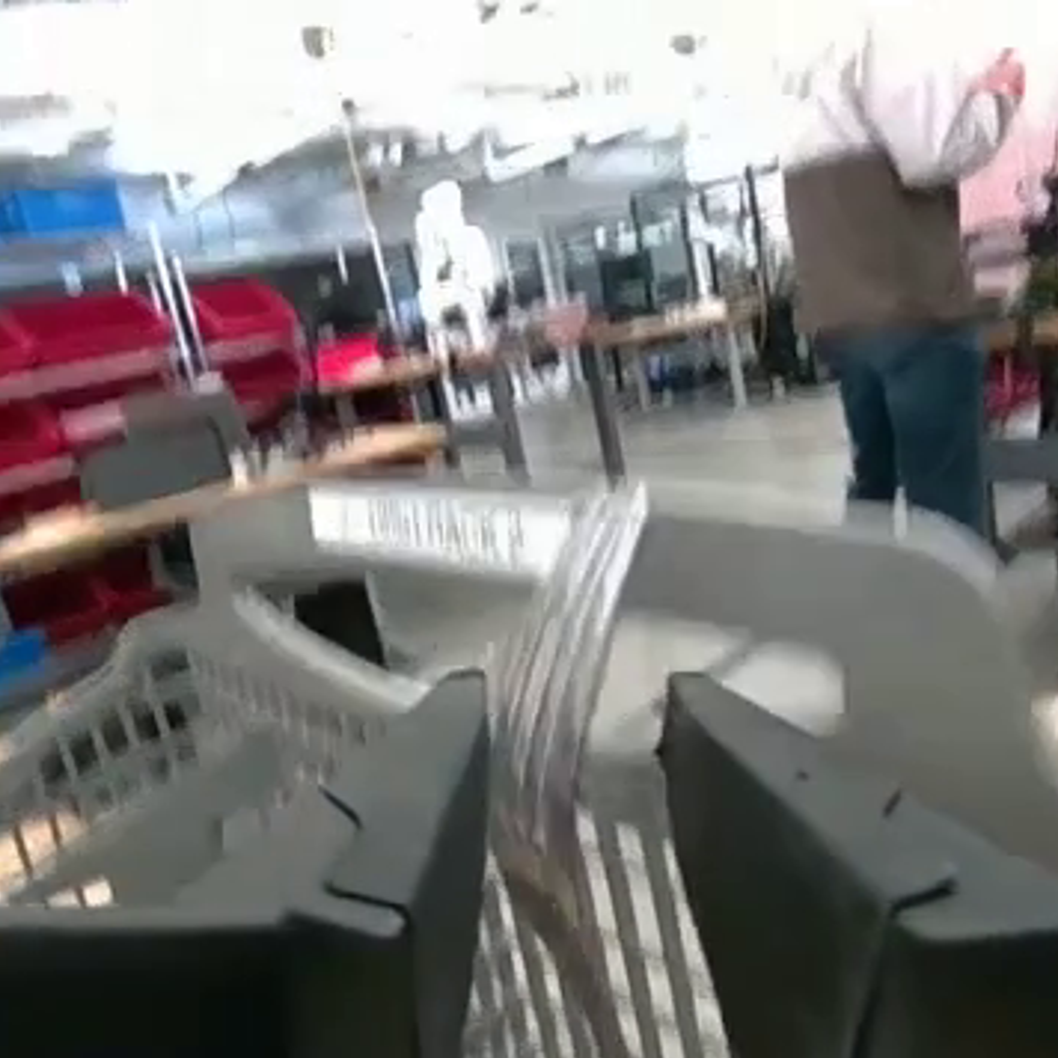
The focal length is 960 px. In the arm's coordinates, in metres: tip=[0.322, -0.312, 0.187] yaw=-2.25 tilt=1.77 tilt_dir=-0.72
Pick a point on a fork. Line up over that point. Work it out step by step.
Fork: at (557, 670)
Going straight down, the gripper lands at: (583, 708)
Error right in the picture ≈ -0.001 m
Error up in the picture ≈ 0.006 m
Picture right, in the arm's axes = (cos(yaw), sin(yaw)) = (cos(-2.25), sin(-2.25)) = (-0.628, -0.778)
Picture up, in the arm's axes = (-sin(yaw), cos(yaw)) = (0.778, -0.628)
Move = error right × picture right + error up × picture up = -0.001 × (-0.628, -0.778) + 0.006 × (0.778, -0.628) = (0.005, -0.003) m
Goal = tip + move = (0.322, -0.312) + (0.005, -0.003) = (0.327, -0.315) m
Length of the move = √(0.005² + (-0.003)²) = 0.006 m
Lined up before the move (within 0.02 m)? 0.006 < 0.02, so yes
